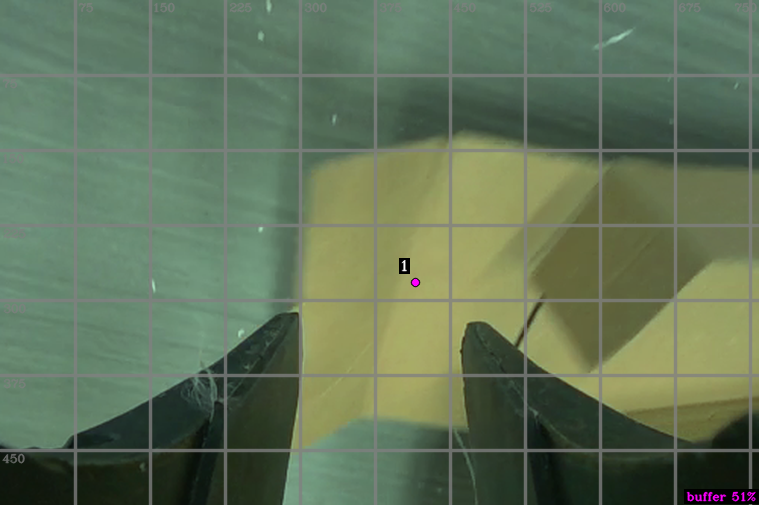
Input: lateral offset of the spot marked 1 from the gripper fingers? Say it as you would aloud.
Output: Two centimetres to the right.
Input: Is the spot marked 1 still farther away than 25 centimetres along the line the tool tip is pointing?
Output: No.
